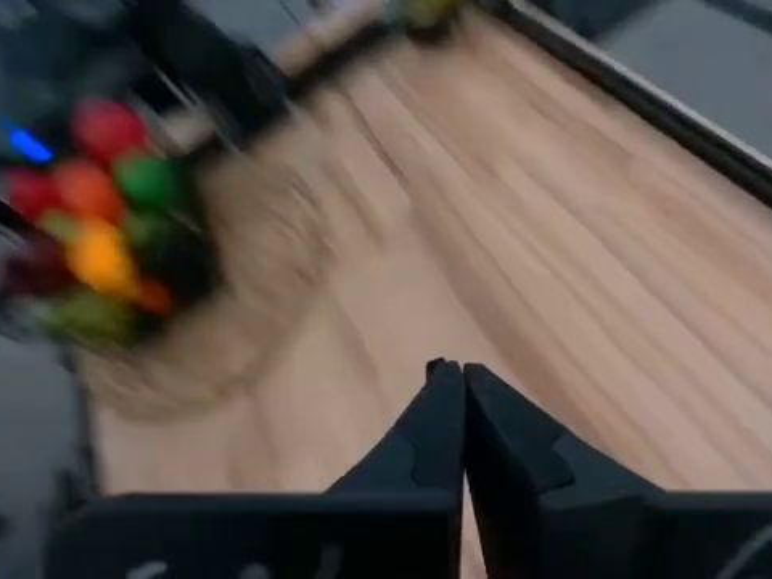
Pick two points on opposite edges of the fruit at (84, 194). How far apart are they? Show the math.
True span ≈ 5.7 cm
Opposite edges: (64, 206), (111, 181)
Span in pixels = sqrt((111 - 64)^2 + (206 - 181)^2) = 53 px
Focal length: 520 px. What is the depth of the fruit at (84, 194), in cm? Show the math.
Distance = focal length * true span / span in pixels = 520 * 5.7 / 53 = 55.9 cm
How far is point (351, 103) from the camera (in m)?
0.752
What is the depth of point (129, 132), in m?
0.638
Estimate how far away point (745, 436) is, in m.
0.395
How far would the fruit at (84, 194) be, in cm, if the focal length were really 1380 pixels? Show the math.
Distance = focal length * true span / span in pixels = 1380 * 5.7 / 53 = 148.4 cm
